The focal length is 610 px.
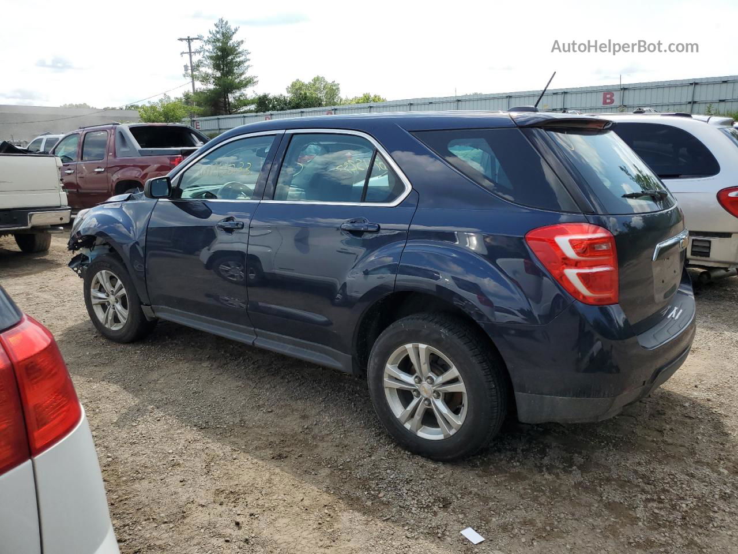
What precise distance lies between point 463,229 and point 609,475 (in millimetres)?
1458

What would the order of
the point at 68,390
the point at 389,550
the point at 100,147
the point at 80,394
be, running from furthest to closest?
the point at 100,147 > the point at 80,394 > the point at 389,550 > the point at 68,390

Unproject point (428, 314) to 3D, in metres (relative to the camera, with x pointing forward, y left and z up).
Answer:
(3.10, -0.30, -0.19)

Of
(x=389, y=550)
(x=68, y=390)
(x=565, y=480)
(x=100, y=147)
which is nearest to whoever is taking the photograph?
(x=68, y=390)

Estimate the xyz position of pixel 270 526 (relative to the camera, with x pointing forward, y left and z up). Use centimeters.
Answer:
(271, 44, -111)

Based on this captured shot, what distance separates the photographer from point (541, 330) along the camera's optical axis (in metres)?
2.72

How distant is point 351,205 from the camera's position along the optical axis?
338 centimetres

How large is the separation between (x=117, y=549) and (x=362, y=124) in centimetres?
253

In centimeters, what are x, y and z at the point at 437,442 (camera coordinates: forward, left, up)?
(311, -35, -85)

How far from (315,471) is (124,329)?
99.7 inches

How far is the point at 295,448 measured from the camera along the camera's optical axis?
11.0ft

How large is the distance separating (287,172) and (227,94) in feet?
210

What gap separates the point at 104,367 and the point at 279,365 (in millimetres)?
1320

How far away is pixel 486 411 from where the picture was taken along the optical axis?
289 cm

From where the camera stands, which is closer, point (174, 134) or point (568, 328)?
point (568, 328)

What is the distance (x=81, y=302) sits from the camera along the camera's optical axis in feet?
21.3

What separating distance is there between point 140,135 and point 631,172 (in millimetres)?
9241

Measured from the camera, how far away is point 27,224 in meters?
8.34

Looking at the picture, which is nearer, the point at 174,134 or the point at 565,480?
the point at 565,480

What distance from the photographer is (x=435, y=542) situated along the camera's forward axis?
2.59 m

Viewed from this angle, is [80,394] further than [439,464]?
Yes

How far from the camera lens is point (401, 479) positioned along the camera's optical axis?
3.04 meters

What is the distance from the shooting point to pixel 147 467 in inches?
126
